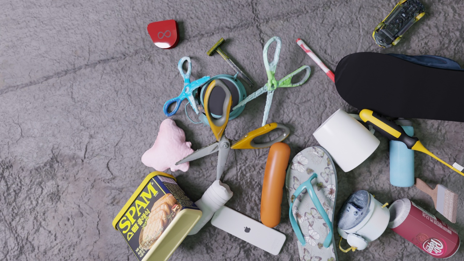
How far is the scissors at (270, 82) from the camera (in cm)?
60.0
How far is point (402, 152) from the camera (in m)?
0.588
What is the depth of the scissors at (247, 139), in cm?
59.7
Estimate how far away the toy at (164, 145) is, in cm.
63.3
